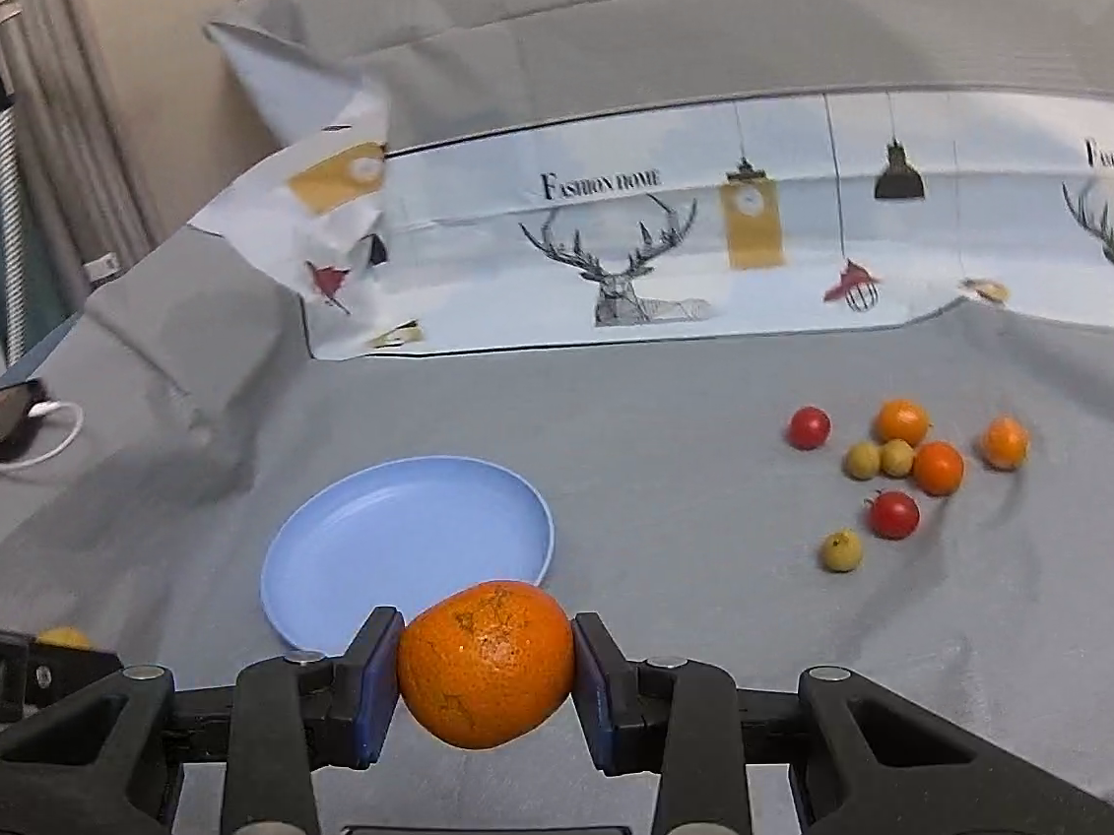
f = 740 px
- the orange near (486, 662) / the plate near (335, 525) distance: 432 mm
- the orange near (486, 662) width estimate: 31 mm
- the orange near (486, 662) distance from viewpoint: 117 mm
